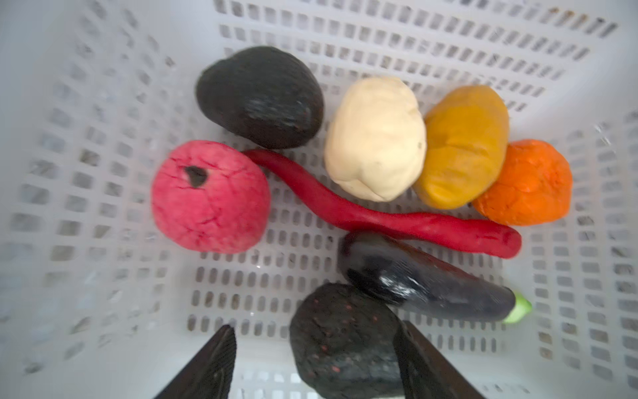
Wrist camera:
Estimate the eggplant at (402, 276)'s real width, not how big it looks in the image. I need it in meters. Just the number.
0.037
Checking: how far is the white perforated basket at (98, 64) from my camera right now (meters)? Just the number.
0.095
Please compute the straight-line distance between the white perforated basket at (98, 64) and the eggplant at (402, 276). I need it in meters. Just the number.
0.183
